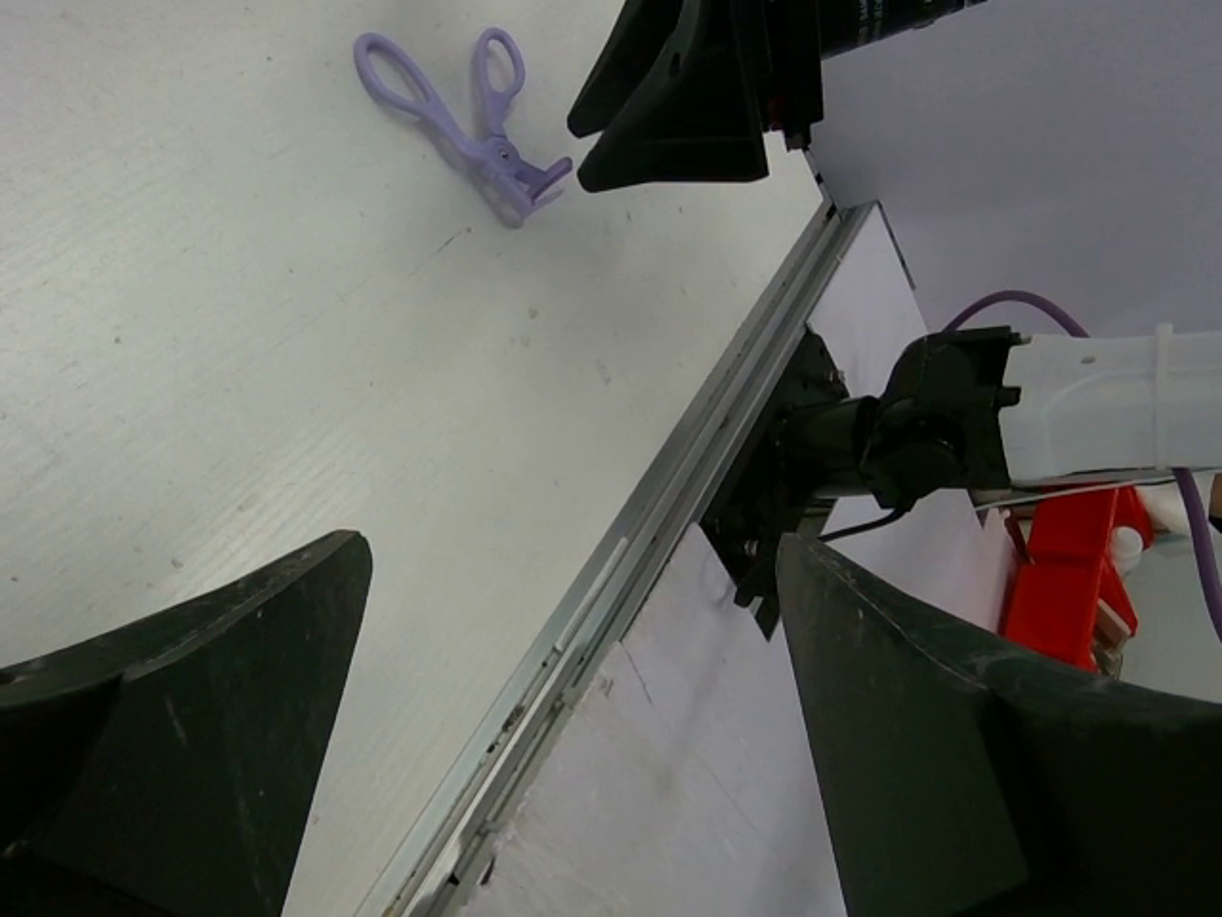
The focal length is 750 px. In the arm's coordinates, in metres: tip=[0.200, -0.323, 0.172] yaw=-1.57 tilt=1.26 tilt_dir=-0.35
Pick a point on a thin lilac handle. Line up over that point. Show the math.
Thin lilac handle: pixel (493, 100)
Going straight down, the gripper lands at: (252, 582)
Error right in the image ≈ 0.082 m
Error up in the image ≈ 0.229 m
Image right, in the arm's axes = (cos(yaw), sin(yaw)) = (cos(-1.57), sin(-1.57)) = (0.001, -1.000)
Image up, in the arm's axes = (-sin(yaw), cos(yaw)) = (1.000, 0.001)
Move = error right · image right + error up · image up = 0.082 · (0.001, -1.000) + 0.229 · (1.000, 0.001) = (0.229, -0.082) m
Goal = tip + move = (0.200, -0.323) + (0.229, -0.082) = (0.429, -0.405) m
Distance to move = √(0.229² + (-0.082)²) = 0.243 m
Lined up to begin with (within 0.02 m)? 0.243 ≥ 0.02, so no
